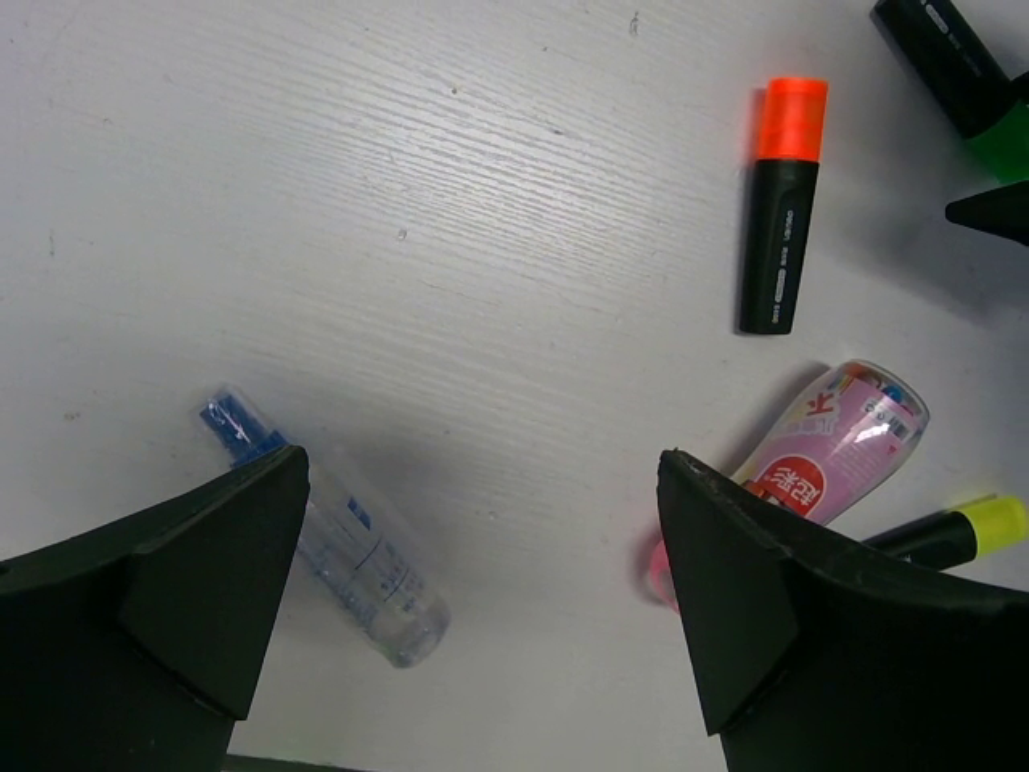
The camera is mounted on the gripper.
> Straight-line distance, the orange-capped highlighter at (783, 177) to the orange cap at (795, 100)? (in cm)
3.0 centimeters.
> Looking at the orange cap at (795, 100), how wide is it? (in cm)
2.5 centimeters.
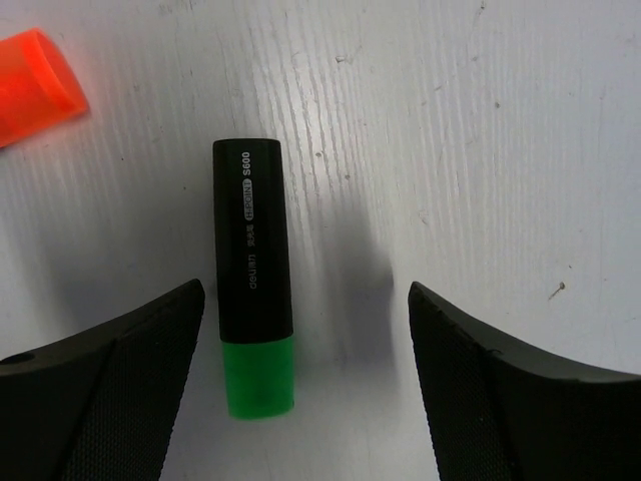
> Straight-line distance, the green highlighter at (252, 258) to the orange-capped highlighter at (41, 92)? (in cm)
8.2 centimeters.
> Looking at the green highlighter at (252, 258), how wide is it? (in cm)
2.6 centimeters.
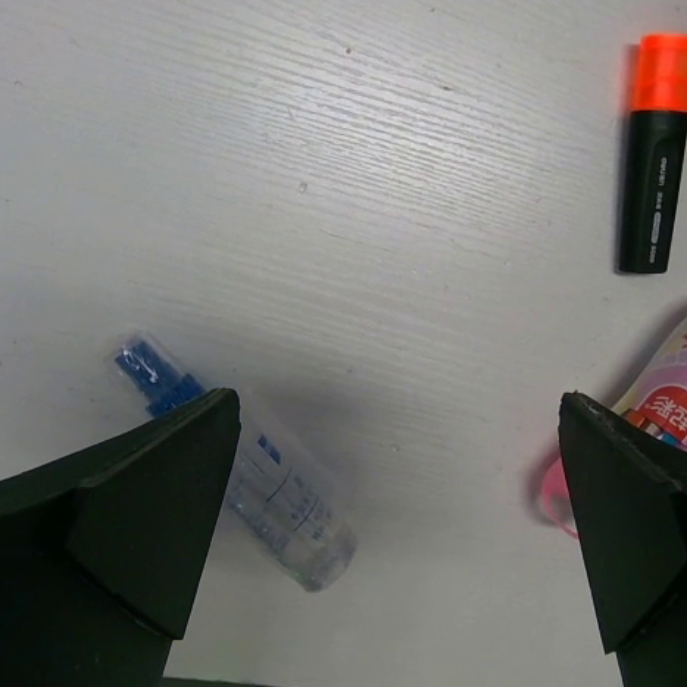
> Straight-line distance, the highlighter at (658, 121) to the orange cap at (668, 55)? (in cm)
2.8 centimeters.
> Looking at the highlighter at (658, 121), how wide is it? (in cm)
2.5 centimeters.
